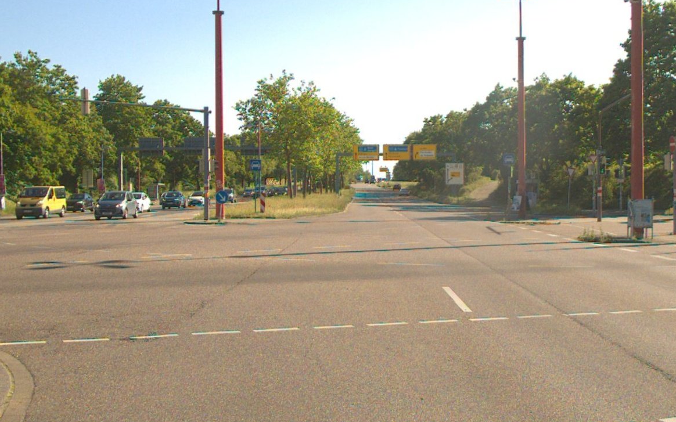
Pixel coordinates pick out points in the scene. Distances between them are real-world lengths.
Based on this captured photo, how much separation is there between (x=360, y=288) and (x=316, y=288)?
0.69 meters

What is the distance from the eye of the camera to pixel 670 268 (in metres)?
18.9

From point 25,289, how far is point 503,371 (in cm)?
897

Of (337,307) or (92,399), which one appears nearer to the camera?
(92,399)

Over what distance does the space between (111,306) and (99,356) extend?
12.4ft

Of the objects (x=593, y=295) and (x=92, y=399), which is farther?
(x=593, y=295)

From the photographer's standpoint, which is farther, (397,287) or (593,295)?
(397,287)

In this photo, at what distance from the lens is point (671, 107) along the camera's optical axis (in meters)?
61.4

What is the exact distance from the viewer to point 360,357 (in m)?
9.03

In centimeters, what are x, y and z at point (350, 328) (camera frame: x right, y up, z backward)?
(15, -130, -1095)

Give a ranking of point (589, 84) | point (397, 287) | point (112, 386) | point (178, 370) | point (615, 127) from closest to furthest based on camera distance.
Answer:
point (112, 386)
point (178, 370)
point (397, 287)
point (615, 127)
point (589, 84)

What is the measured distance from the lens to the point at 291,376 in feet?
26.6

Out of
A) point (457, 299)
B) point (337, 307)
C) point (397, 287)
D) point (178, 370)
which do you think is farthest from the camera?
point (397, 287)

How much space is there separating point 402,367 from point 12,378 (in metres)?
3.34

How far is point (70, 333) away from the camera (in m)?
10.6

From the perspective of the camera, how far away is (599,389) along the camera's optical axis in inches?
299

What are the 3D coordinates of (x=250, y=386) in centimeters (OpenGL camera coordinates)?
(-71, -136, -769)

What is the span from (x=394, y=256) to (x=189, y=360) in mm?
13375

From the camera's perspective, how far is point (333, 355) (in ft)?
30.0

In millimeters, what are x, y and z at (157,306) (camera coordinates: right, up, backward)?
(-2451, -1234, -12826)

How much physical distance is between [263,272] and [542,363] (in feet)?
31.6

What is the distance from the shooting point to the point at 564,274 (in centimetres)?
1765

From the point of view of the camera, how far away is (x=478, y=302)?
13.1m
